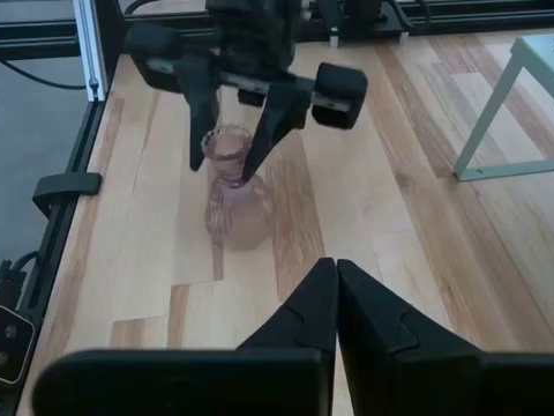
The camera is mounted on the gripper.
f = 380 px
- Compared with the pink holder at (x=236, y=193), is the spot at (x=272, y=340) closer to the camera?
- Yes.
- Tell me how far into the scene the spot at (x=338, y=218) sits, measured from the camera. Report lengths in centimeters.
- The spot at (x=338, y=218) sits about 35.7 centimeters away.
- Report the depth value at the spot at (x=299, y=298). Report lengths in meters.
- 0.077 meters or so.
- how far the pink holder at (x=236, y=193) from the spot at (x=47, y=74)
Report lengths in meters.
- 0.384 meters
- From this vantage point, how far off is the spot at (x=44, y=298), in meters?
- 0.316 meters from the camera.
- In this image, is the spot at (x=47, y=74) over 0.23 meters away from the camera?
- Yes.
